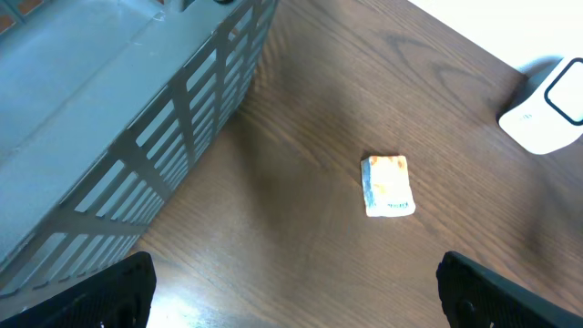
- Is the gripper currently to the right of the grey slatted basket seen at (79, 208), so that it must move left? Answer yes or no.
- Yes
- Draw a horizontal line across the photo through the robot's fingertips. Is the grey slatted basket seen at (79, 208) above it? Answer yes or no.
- Yes.
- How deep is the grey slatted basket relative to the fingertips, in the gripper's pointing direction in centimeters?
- About 3.5cm along the axis.
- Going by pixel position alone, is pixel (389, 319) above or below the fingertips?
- Pixel (389, 319) appears below the fingertips in the photo.
